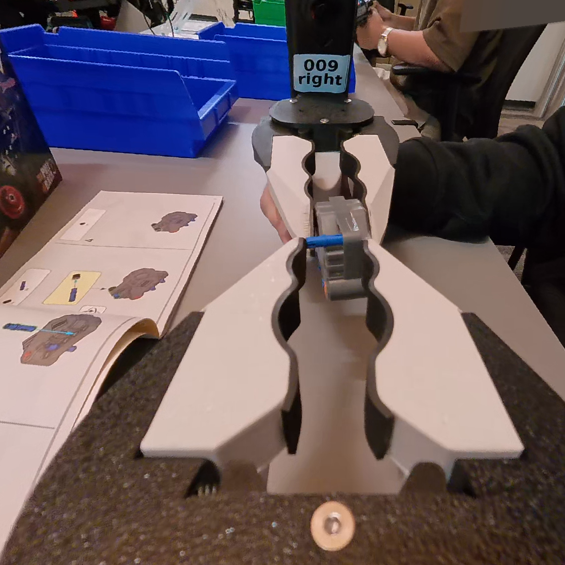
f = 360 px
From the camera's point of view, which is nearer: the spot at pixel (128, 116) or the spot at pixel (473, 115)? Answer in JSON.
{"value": "spot at pixel (128, 116)"}
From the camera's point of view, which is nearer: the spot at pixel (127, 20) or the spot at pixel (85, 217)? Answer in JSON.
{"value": "spot at pixel (85, 217)"}
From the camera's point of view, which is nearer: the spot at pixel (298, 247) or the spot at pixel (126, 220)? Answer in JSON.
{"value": "spot at pixel (298, 247)"}
